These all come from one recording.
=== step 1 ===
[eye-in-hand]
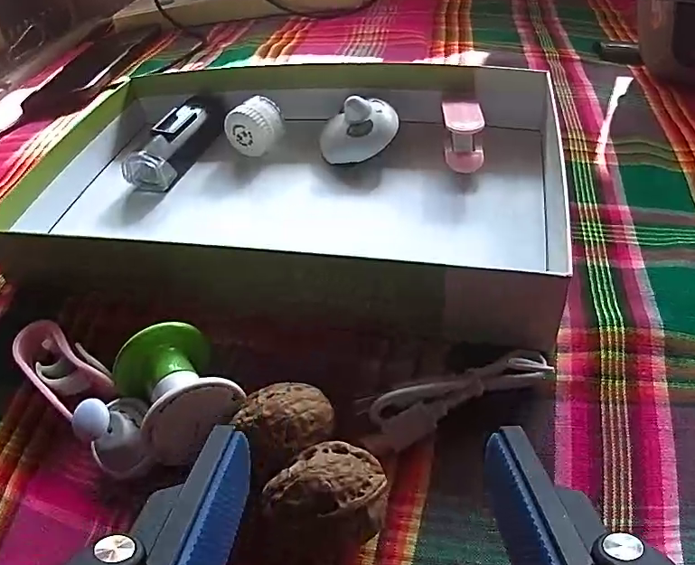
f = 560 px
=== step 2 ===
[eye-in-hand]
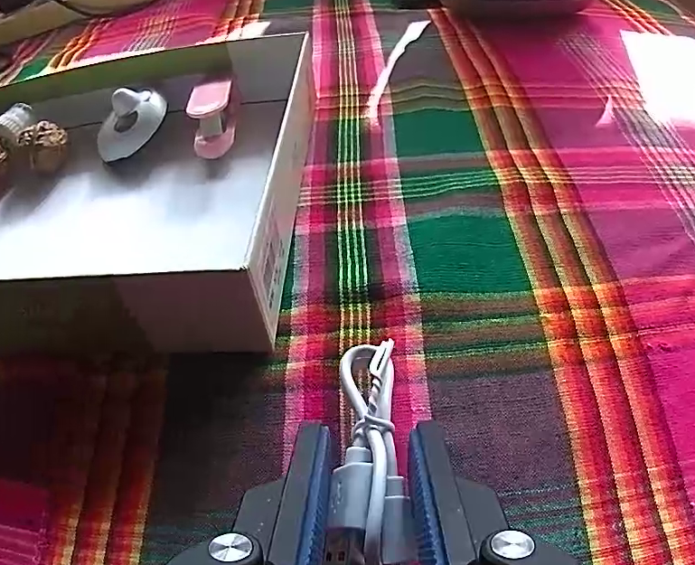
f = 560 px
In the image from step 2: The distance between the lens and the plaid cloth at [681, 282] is 16.6 cm.
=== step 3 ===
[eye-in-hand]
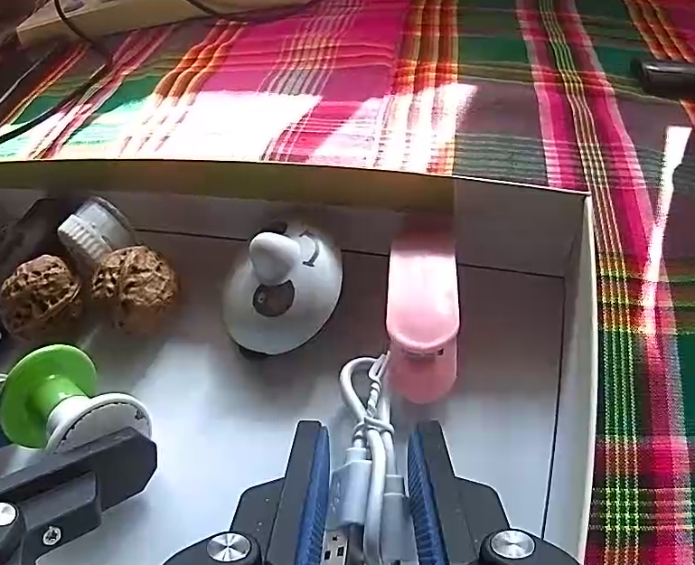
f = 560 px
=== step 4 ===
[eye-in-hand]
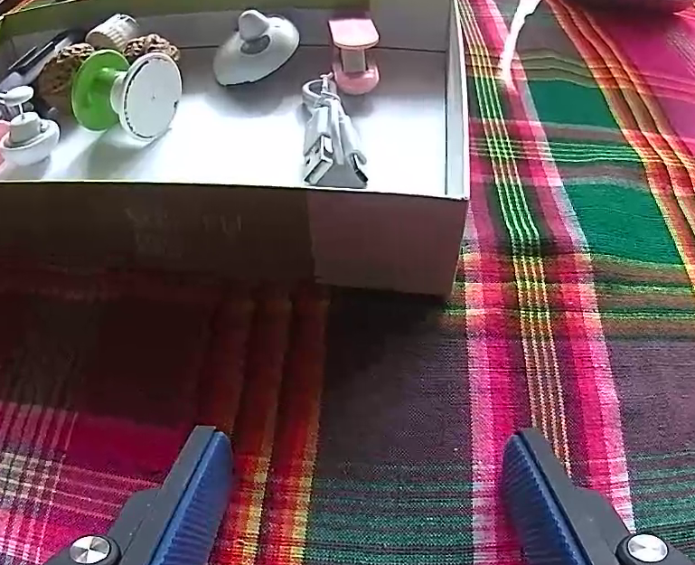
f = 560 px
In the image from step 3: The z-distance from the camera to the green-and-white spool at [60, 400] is 12.9 cm.
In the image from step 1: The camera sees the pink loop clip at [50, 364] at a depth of 18.4 cm.
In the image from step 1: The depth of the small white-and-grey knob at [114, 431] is 15.1 cm.
